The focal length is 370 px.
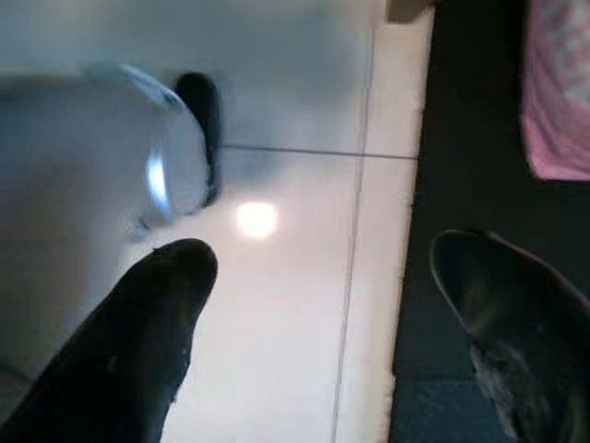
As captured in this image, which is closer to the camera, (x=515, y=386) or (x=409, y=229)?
(x=515, y=386)

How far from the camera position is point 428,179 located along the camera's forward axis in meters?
0.555

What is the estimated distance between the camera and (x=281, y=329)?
2.039 ft

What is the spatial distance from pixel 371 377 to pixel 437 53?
1.690 feet

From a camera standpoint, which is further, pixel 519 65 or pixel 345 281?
pixel 345 281

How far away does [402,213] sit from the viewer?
58.9 cm

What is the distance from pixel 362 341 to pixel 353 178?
0.272 metres

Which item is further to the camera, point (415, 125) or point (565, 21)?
point (415, 125)

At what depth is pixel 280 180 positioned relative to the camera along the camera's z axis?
57.6 cm

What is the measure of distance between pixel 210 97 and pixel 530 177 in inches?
18.79

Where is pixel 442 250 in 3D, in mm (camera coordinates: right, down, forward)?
(37, 9, 93)

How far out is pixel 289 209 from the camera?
0.585 m

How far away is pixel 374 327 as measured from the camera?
619 millimetres

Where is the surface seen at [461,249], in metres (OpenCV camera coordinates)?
(0.039, 0.008, 0.087)

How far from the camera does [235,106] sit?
0.562 meters

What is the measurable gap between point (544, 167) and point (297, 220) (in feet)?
1.186

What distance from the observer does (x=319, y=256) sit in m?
0.601

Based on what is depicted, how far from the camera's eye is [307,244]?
597mm

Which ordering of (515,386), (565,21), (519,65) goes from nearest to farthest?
(515,386) → (565,21) → (519,65)

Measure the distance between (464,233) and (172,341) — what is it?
70 mm

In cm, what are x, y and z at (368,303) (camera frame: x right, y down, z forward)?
(12.4, 14.7, 61.5)

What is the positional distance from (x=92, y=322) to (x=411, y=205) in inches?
21.74

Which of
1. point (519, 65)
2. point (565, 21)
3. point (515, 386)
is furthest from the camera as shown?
point (519, 65)
